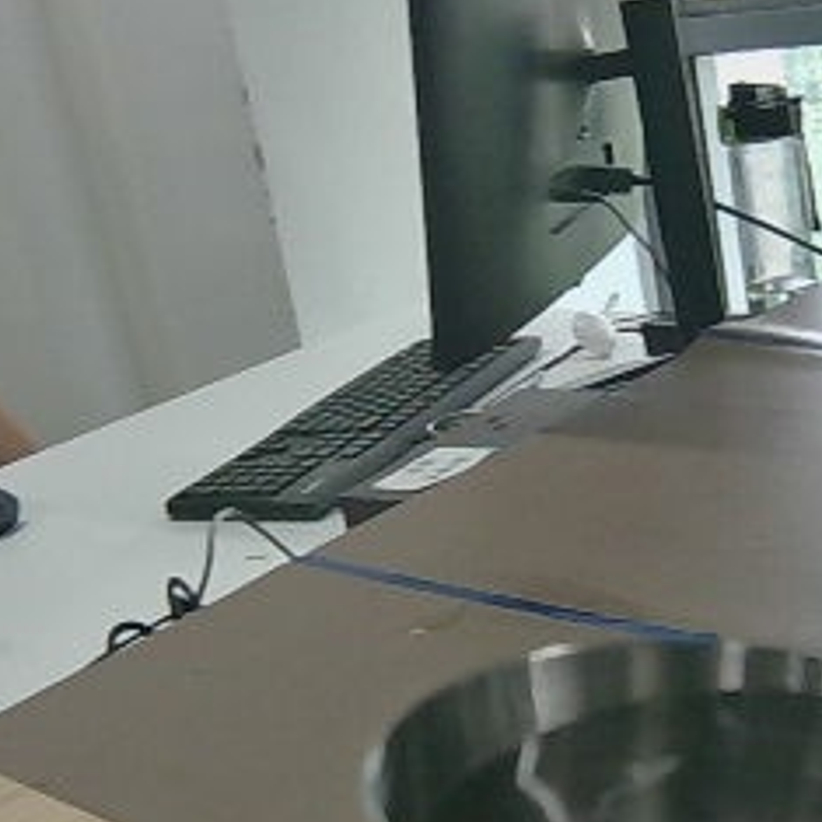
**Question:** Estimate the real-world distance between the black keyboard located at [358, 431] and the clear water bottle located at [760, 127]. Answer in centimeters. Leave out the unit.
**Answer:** 44.4

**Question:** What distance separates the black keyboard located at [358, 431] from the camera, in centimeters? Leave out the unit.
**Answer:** 135.7

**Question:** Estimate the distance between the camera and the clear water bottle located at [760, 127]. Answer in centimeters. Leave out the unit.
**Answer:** 143.1

